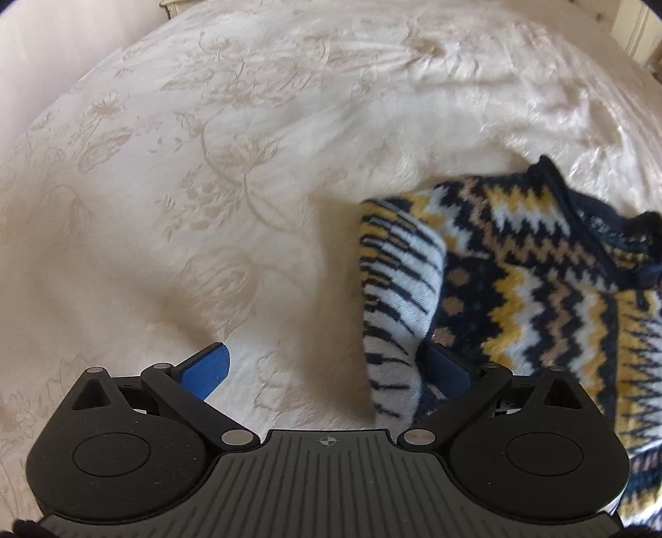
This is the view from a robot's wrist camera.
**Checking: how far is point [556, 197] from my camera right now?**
roughly 7 inches

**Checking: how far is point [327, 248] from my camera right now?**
roughly 7 inches

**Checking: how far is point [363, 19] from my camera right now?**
roughly 13 inches

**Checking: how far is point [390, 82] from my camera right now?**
roughly 10 inches

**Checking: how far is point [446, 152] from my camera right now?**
roughly 8 inches

